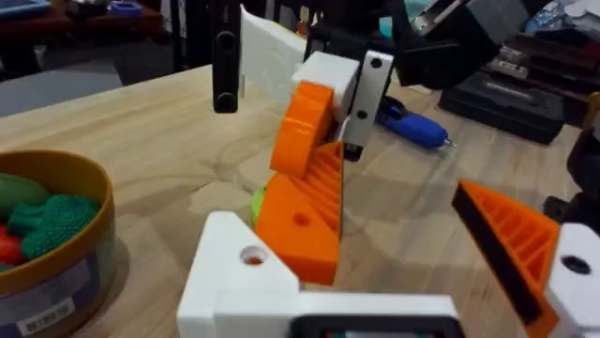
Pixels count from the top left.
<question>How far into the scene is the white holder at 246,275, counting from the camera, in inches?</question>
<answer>3 inches</answer>
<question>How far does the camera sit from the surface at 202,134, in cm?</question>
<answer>51 centimetres</answer>
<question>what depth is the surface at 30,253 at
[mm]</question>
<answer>242 millimetres</answer>
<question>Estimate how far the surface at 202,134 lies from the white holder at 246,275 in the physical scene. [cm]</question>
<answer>46 centimetres</answer>
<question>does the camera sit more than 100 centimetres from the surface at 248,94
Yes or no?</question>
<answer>no</answer>
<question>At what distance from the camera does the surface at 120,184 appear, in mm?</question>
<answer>401 millimetres</answer>
